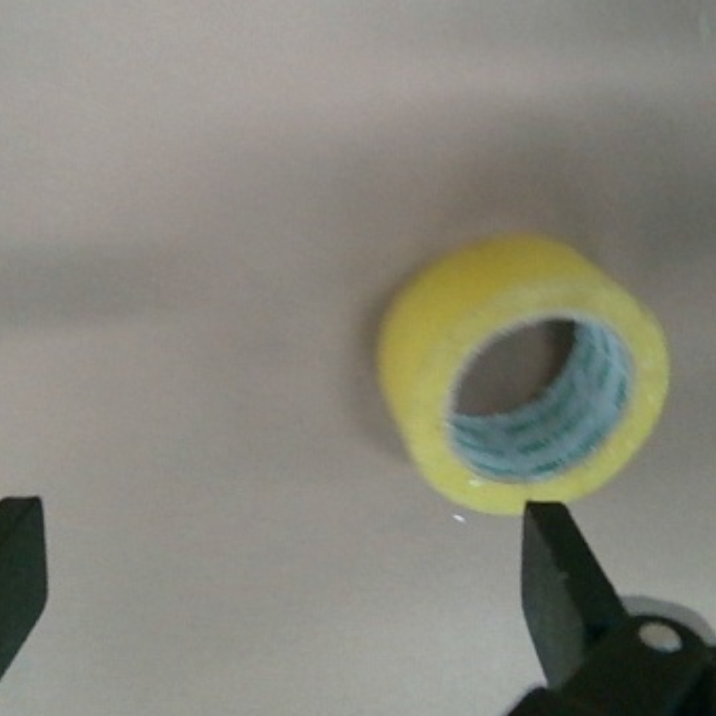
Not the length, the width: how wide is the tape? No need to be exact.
11 cm
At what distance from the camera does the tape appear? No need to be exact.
35 cm
